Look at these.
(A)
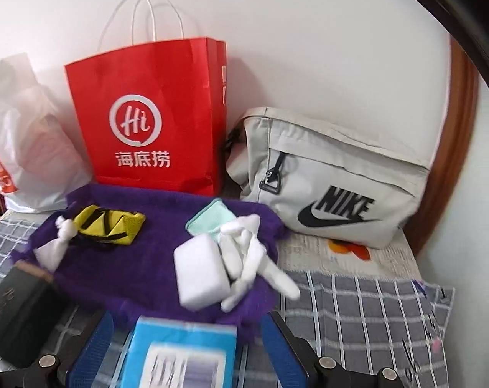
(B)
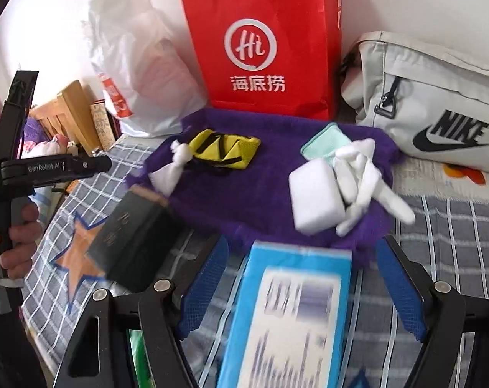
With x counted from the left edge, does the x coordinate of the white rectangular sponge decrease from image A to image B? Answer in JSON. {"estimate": "no"}
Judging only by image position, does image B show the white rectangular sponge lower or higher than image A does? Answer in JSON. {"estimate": "higher"}
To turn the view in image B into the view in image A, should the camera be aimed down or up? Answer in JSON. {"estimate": "up"}
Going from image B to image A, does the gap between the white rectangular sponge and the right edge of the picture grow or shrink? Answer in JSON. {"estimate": "grow"}
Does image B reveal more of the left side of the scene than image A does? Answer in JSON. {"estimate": "yes"}
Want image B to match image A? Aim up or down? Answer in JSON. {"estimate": "up"}
